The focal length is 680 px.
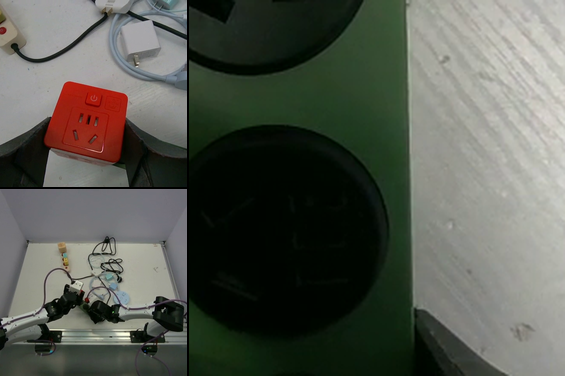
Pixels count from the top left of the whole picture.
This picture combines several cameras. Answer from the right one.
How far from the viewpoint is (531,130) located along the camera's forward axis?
147 millimetres

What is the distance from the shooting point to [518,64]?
14.6cm

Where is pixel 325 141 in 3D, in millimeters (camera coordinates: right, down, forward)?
(-9, -7, 109)

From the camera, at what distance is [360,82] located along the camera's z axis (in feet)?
0.356

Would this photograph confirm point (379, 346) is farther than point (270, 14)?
Yes

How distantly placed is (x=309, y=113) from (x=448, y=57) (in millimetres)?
47

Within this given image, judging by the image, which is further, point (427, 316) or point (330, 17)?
point (427, 316)

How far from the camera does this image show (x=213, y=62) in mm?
103

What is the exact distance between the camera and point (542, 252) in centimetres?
15.1

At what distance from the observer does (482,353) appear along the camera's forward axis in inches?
6.05

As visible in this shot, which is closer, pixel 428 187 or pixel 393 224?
pixel 393 224

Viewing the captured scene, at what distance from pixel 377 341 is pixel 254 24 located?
0.059m

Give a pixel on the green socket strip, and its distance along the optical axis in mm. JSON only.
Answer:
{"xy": [270, 82], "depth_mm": 106}

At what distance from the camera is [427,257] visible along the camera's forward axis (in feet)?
0.493

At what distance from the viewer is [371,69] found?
108mm

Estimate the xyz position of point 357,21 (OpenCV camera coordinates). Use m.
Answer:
(-0.003, -0.025, 0.105)
